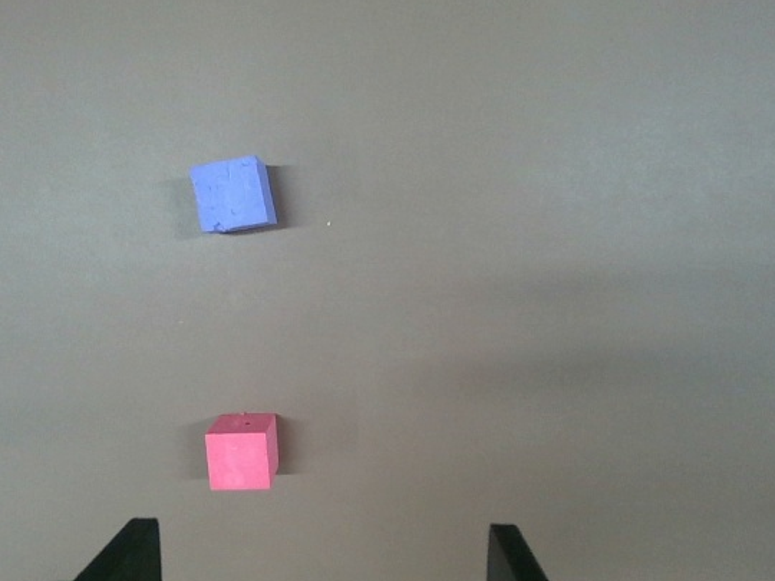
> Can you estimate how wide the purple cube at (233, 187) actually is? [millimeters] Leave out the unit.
65
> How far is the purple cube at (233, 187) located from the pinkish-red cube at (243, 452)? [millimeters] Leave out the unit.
250
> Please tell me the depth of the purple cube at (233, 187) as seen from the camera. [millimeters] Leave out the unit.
495
